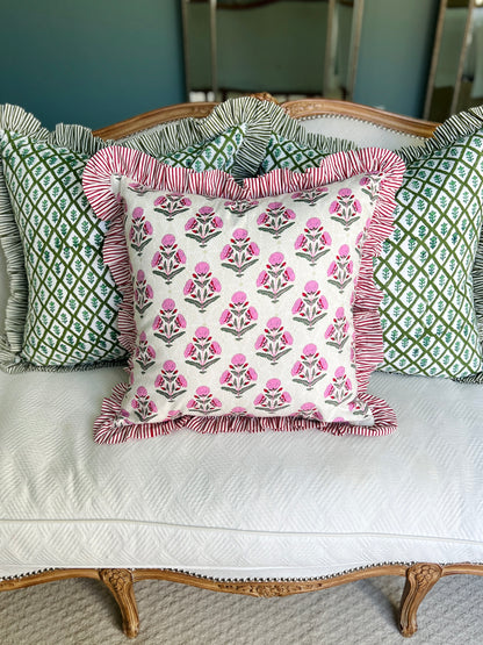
Estimate how far from the lens the pink floral block print pillow at (246, 294) is.
A) 1.47 m
B) 0.69 m
C) 3.13 m
A)
The carved wooden leg at (416, 594) from the pink floral block print pillow at (246, 294), distance?
A) 0.48 m
B) 0.23 m
C) 0.33 m
D) 0.69 m
D)
Estimate the real-world distance between point (233, 554) and point (343, 514).
A) 0.46 m
B) 0.22 m
C) 0.10 m
B)
Tell me how far into the scene point (343, 514) sits, measured from the camera.
A) 2.68 m
B) 1.44 m
B)
Work out how far point (99, 389) is from the camera's viewpoint.
A) 1.04 m
B) 2.70 m
C) 1.67 m
C)
Please give distance of point (121, 435) from point (99, 389).
A) 0.16 m
B) 0.28 m
C) 0.09 m
D) 0.49 m
A)
What depth would a depth sensor at the camera report for the carved wooden leg at (416, 594)?
A) 0.76 m
B) 1.58 m
B)
Need depth of point (233, 554) from the camera.
A) 1.46 m
B) 0.77 m
A)
